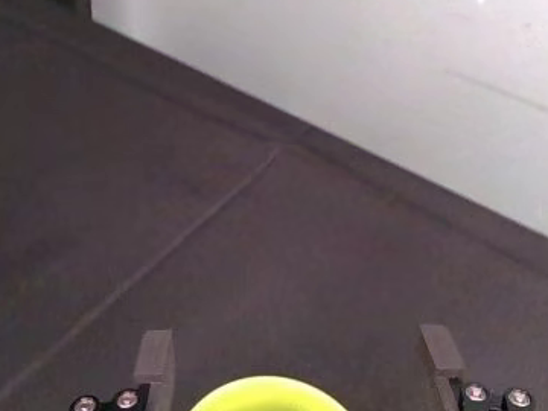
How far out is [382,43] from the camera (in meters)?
0.704

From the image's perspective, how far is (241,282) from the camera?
35.3 centimetres

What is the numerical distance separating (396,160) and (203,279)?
482mm

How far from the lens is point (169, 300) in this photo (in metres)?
0.338

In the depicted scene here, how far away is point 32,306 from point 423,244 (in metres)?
0.240

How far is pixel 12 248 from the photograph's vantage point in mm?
350

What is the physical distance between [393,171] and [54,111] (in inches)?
10.30

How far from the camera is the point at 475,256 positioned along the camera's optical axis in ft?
1.287

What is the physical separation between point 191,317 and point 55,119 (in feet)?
0.683

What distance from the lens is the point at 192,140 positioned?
446mm

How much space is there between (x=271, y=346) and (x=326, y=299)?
0.047m

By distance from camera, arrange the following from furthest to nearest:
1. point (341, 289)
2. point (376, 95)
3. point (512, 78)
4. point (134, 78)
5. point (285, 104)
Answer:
point (285, 104), point (376, 95), point (512, 78), point (134, 78), point (341, 289)

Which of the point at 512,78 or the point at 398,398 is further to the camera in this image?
the point at 512,78

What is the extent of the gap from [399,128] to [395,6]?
0.507 feet

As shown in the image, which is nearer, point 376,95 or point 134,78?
point 134,78

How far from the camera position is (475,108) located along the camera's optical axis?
2.227ft

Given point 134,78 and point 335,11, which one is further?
point 335,11

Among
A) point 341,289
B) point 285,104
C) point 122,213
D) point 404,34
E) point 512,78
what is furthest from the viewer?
point 285,104

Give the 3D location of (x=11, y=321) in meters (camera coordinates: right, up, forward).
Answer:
(-0.137, -0.061, 0.314)

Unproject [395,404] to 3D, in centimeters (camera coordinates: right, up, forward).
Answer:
(6.0, -9.9, 30.9)

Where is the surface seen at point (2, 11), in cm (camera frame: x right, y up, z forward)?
(-26.5, 18.9, 56.0)

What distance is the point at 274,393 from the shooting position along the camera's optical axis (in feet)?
0.727

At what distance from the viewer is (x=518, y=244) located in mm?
405
